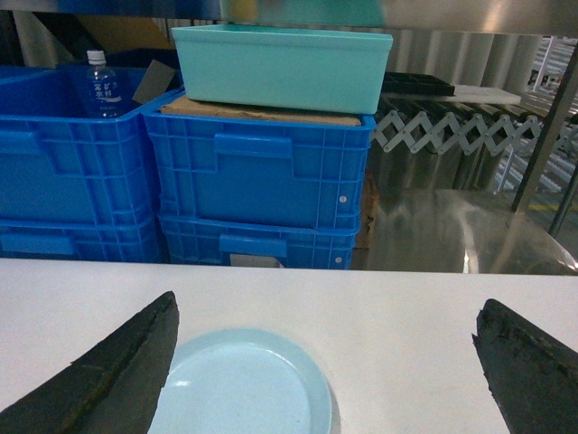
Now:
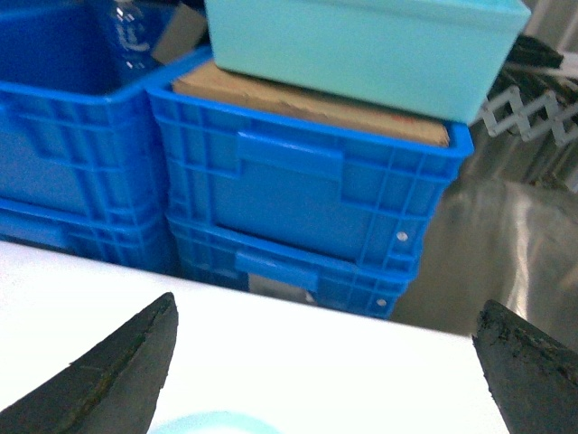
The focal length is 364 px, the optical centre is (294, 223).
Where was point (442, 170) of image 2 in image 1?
[360, 141]
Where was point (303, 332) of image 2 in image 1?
[282, 284]
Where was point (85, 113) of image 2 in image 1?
[97, 131]
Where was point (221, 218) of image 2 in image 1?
[204, 210]
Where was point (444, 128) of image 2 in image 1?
[358, 119]
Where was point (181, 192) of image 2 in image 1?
[170, 193]
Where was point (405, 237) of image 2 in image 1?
[345, 199]
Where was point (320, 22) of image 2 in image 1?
[261, 57]
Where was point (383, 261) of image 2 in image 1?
[333, 222]
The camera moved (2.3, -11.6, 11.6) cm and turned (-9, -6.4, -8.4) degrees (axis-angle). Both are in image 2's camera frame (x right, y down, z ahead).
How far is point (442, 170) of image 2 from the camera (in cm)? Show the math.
Match in image 1: (360, 141)
Lens distortion: small
Without the rotation = (360, 141) rotated by (9, 6.4, 8.4) degrees = (424, 90)
Disparity in y = 90 - 170 = -80 px
Pixels from centre = 90 - 223 = -133 px
Depth = (focal length · move down - pixels from centre · move ahead) / disparity = (364 · (-11.6) - (-133) · 11.6) / (-80) = (-4222.4 - (-1542.8)) / (-80) = -2679.6 / (-80) = 33.5 cm
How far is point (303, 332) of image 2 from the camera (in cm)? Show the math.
Match in image 1: (282, 284)
Lens distortion: small
Without the rotation = (282, 284) rotated by (9, 6.4, 8.4) degrees = (318, 227)
Disparity in y = 227 - 332 = -105 px
Pixels from centre = 227 - 223 = 4 px
Depth = (focal length · move down - pixels from centre · move ahead) / disparity = (364 · (-11.6) - 4 · 11.6) / (-105) = (-4222.4 - 46.4) / (-105) = -4268.8 / (-105) = 40.7 cm
